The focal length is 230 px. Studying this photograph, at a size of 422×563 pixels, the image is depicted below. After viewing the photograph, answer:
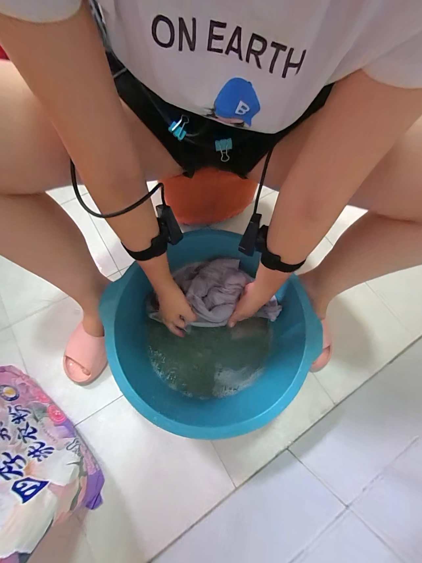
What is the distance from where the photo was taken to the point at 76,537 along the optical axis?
1.500 feet

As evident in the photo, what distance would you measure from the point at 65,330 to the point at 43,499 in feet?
1.131

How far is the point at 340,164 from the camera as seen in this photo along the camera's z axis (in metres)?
0.244

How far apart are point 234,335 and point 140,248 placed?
334mm

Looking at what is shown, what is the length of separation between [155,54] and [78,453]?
62.4cm

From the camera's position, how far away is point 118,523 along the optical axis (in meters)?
0.475

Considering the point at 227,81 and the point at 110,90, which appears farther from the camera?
the point at 110,90

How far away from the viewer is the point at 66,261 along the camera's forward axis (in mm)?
424

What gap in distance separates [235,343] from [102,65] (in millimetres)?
532

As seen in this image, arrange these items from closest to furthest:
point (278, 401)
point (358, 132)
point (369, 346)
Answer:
point (358, 132), point (278, 401), point (369, 346)

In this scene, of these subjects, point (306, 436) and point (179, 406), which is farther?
point (306, 436)

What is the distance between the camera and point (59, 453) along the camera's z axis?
440 mm

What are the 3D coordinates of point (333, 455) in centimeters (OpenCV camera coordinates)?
(22.5, 31.8, 42.5)

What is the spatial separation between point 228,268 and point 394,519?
45.6 centimetres

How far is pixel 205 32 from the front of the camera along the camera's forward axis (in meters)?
0.181

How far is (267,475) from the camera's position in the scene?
498 mm

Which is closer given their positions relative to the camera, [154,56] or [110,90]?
[154,56]

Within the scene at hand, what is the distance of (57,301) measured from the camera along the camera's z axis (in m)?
0.615

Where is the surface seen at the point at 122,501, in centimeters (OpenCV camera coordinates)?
(-18.6, 46.2, 48.8)

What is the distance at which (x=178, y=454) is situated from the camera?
1.758 ft

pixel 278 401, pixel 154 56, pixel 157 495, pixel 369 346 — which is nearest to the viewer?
pixel 154 56

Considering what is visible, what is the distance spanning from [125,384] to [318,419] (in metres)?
0.452

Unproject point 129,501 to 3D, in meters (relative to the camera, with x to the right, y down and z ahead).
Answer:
(-0.172, 0.463, 0.490)
